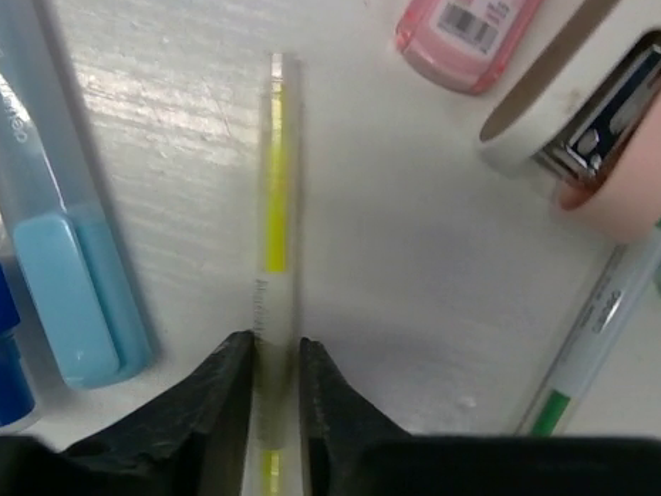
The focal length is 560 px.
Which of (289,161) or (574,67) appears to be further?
(289,161)

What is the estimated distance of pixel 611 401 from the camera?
15.8cm

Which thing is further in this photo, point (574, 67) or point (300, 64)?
point (300, 64)

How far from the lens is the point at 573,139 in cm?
13.0

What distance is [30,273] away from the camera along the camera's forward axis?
0.413 feet

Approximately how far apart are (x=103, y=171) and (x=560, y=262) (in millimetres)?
122

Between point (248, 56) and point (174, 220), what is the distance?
45 mm

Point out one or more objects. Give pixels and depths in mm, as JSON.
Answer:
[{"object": "pink stick", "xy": [479, 14], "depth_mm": 130}, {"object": "light blue stick", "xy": [40, 184], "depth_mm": 127}, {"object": "green stick", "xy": [547, 414], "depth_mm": 154}, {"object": "green pen", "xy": [586, 347], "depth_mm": 149}, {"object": "thin yellow pen", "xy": [276, 171], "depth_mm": 142}]

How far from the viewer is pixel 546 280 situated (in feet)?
0.50

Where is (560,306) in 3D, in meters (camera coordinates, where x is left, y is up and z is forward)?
(-0.062, -0.016, 0.153)

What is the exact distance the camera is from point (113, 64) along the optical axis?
0.14 metres

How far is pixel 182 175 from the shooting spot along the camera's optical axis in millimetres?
142

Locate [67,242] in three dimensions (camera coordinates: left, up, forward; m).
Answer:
(0.061, 0.001, 0.126)

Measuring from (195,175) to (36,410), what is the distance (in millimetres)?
75

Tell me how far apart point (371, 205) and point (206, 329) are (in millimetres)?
54

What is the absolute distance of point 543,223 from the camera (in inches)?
5.92

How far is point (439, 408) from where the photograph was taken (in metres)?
0.15
